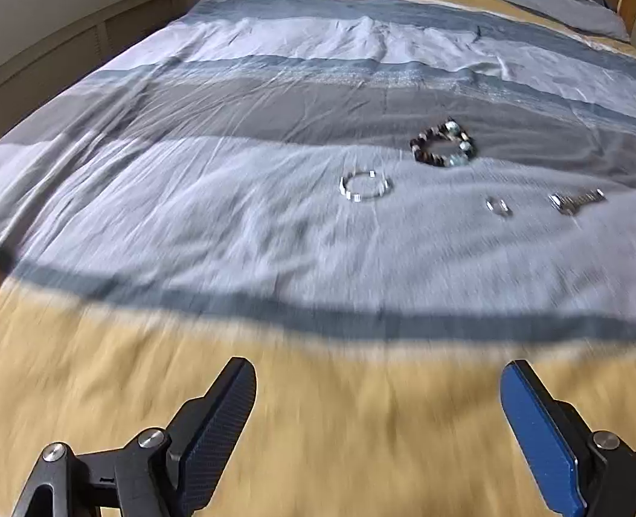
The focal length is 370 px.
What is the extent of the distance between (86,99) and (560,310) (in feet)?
2.283

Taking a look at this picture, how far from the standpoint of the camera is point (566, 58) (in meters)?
0.630

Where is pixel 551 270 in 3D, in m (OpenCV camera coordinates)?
(0.168, 0.008, 0.232)

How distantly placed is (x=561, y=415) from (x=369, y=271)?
0.577 ft

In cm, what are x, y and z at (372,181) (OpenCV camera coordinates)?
(4.5, -6.5, 30.6)

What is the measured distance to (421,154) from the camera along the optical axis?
0.331 m

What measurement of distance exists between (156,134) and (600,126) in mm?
592

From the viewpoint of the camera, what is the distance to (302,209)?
286 mm

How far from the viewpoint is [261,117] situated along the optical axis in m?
0.390

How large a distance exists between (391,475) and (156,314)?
0.563 feet

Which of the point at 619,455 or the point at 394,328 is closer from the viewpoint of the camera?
the point at 619,455

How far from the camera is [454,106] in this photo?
1.327 feet

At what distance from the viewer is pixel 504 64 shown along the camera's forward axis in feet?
1.738

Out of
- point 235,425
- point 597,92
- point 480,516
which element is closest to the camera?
point 235,425

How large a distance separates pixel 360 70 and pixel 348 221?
0.324 meters

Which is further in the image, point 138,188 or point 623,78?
point 623,78

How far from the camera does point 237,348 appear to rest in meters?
0.209

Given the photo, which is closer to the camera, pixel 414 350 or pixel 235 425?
pixel 235 425

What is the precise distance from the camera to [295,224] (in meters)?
0.276

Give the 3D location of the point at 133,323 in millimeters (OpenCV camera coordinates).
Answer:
(-124, 42, 224)

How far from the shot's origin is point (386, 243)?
25.8 centimetres

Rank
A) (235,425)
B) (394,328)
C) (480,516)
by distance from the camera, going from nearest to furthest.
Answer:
(235,425), (480,516), (394,328)

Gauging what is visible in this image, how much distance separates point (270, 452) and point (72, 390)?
14.1cm
